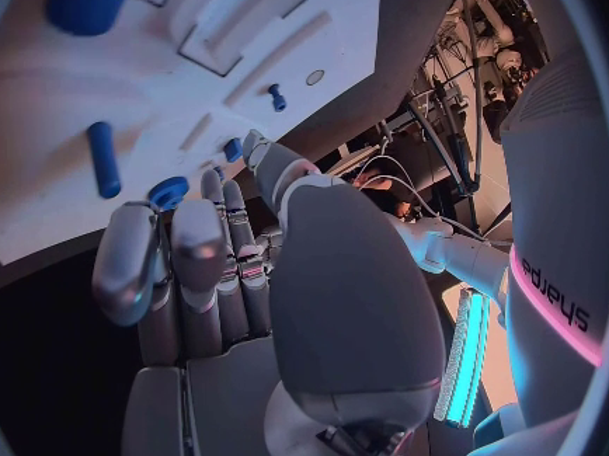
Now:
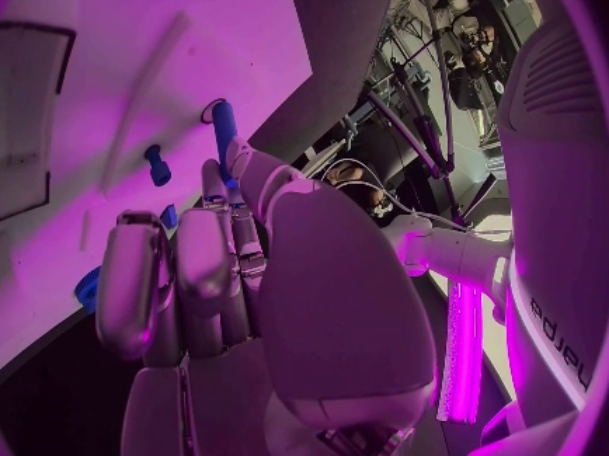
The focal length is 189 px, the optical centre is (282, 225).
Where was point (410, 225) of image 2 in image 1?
[433, 225]
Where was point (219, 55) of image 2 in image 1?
[331, 45]
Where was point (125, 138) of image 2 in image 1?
[265, 72]
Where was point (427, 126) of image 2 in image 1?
[458, 144]
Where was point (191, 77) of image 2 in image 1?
[314, 52]
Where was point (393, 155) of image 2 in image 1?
[425, 169]
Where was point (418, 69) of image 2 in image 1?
[458, 91]
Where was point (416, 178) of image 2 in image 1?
[442, 201]
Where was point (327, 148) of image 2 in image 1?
[360, 150]
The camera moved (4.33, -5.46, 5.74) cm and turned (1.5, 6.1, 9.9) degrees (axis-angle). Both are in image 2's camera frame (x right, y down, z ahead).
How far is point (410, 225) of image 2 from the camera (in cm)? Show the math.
Match in image 1: (433, 225)
Lens distortion: too large to triangulate
Depth ≈ 39.3 cm
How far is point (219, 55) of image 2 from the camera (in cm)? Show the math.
Match in image 1: (331, 45)
Lens distortion: too large to triangulate
Depth ≈ 9.0 cm
